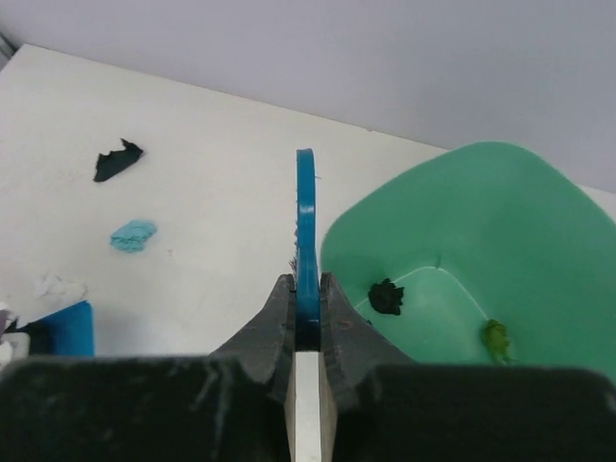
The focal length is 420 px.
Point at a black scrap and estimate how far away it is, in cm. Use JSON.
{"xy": [384, 295], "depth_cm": 52.2}
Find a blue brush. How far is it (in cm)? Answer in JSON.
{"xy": [305, 221], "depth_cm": 12.8}
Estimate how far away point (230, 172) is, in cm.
64.1
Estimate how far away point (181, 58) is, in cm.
65.8
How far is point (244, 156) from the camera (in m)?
0.651
